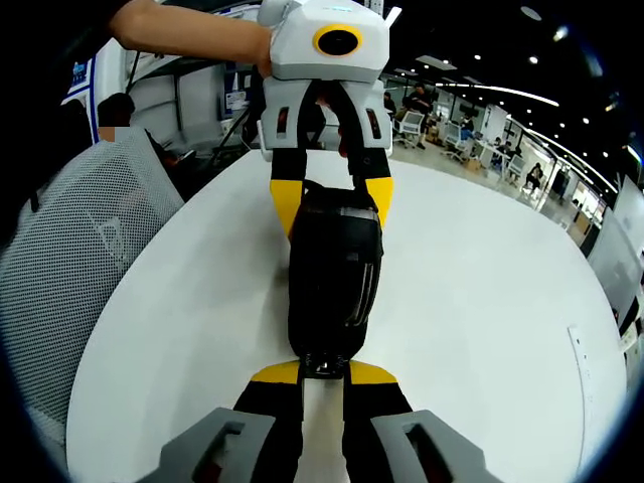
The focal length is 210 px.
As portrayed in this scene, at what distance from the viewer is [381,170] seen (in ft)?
0.453

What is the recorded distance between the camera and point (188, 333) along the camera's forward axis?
0.437 feet

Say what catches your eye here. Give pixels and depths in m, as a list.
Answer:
- case (338,268): 0.099 m

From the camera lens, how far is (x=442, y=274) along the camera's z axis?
0.637ft

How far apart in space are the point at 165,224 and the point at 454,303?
35.3 cm

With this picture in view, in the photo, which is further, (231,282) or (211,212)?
(211,212)

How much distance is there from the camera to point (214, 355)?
0.410 ft

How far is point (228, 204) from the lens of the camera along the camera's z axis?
268mm

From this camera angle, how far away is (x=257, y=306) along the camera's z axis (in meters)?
0.160

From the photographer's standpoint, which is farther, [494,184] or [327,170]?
[494,184]

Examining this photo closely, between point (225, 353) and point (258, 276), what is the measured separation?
2.98 inches

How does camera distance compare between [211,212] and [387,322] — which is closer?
[387,322]

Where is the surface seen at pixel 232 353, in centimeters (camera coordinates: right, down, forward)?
(-6.5, 6.8, 12.9)

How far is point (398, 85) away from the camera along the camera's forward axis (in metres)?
3.709

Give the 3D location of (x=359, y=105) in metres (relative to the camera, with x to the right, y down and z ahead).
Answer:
(0.025, -0.112, 0.126)

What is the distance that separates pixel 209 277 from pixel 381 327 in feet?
0.511

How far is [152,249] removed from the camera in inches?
7.66

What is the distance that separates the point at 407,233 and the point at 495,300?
0.430 ft
